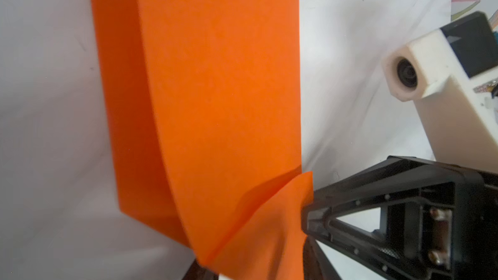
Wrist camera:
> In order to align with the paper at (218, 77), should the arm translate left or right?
left
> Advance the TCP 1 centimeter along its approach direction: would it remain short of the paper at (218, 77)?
Yes.
